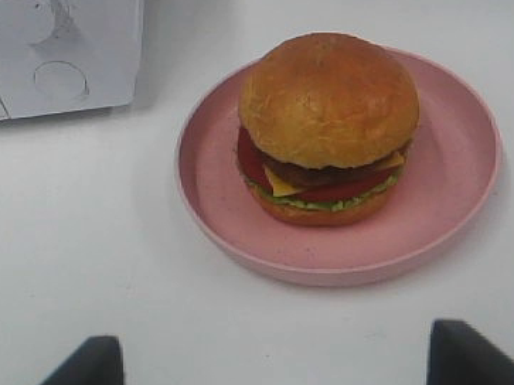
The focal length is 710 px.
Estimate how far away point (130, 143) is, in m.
0.512
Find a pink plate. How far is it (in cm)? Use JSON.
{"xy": [446, 183], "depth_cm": 45.1}
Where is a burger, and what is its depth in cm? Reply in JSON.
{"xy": [329, 105], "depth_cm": 37.9}
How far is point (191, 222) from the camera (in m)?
0.460
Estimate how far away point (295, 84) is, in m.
0.386
